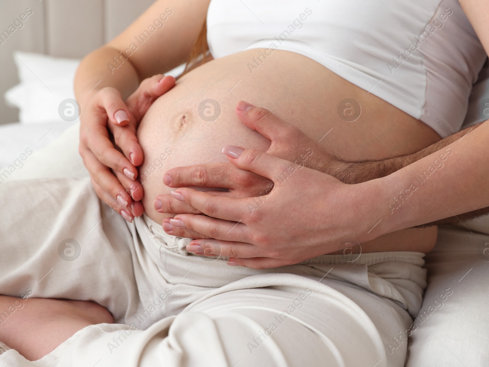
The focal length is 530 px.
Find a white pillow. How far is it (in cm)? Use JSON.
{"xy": [46, 85], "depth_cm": 85.5}
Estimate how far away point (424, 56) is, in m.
0.448
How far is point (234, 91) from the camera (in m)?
0.415
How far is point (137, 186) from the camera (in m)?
0.409
